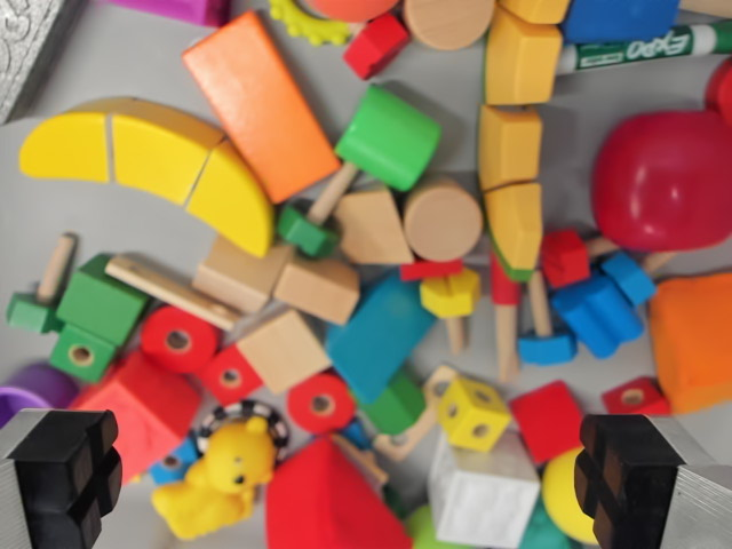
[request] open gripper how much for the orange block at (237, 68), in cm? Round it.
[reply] roughly 5cm
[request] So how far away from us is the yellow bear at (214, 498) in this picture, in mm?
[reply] roughly 386mm
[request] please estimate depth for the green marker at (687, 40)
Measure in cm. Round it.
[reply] roughly 31cm
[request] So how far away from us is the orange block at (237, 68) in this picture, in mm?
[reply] roughly 304mm
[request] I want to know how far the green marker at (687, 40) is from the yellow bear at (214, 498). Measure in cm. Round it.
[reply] roughly 40cm
